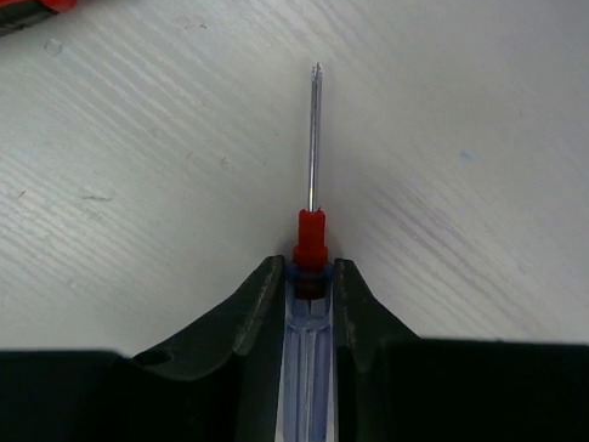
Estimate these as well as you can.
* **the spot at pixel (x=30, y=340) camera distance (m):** 0.153
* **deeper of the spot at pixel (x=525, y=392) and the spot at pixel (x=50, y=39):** spot at pixel (x=50, y=39)
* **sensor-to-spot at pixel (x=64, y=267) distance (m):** 0.147
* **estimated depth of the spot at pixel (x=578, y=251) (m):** 0.153
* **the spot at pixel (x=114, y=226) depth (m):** 0.144
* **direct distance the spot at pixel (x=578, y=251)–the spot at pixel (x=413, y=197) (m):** 0.062
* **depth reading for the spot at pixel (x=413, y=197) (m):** 0.146
